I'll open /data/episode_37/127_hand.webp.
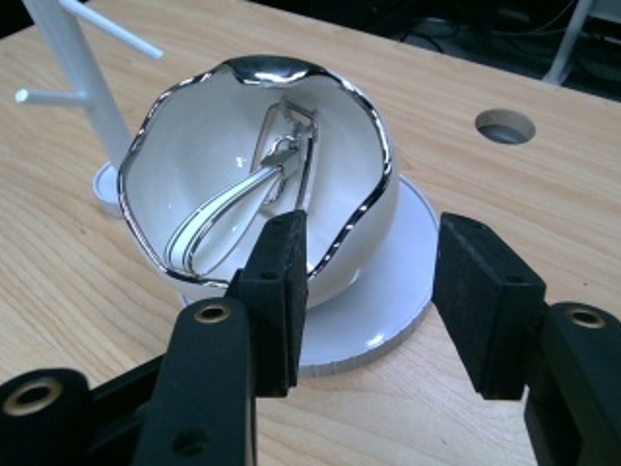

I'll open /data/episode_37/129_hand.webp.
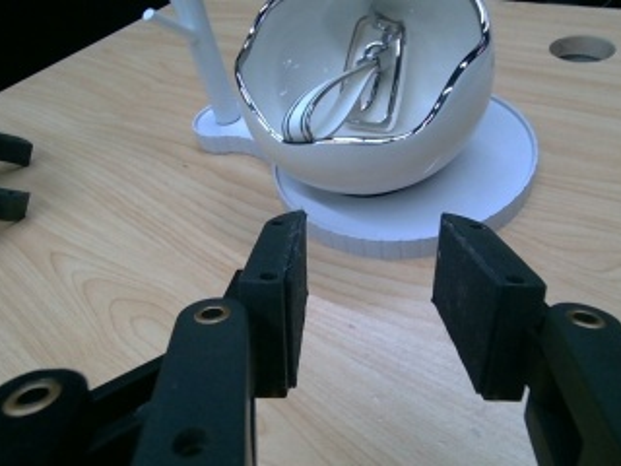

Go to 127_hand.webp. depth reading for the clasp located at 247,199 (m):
0.21
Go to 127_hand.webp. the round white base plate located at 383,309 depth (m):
0.23
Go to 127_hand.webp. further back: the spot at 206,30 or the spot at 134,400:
spot at 206,30
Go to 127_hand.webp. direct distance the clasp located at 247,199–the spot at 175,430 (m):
0.17
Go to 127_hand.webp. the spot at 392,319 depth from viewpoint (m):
0.23
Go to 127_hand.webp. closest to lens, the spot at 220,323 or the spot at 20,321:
spot at 220,323
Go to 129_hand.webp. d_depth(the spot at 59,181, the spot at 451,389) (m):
0.17
